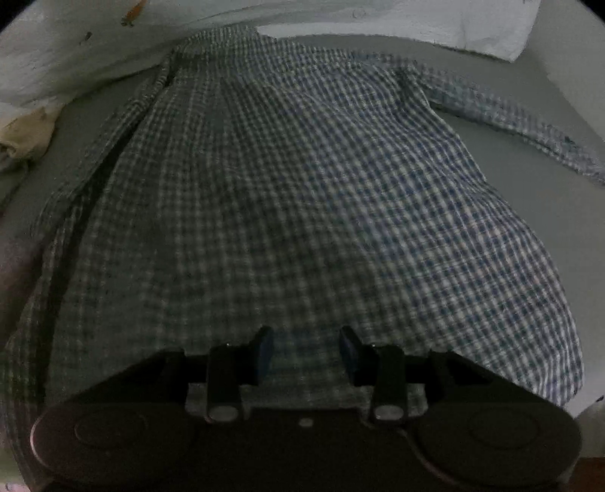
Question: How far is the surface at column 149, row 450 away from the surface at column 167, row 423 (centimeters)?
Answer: 0.9 centimeters

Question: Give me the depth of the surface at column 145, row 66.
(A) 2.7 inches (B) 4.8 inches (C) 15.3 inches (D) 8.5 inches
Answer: (C)

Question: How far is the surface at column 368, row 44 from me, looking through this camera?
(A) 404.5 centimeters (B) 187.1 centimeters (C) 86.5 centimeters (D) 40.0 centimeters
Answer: (D)

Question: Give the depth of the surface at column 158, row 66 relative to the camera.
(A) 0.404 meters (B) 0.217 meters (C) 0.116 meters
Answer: (A)

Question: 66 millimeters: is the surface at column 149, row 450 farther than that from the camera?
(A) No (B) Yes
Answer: (A)

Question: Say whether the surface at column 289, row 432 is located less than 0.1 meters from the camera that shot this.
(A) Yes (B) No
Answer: (A)

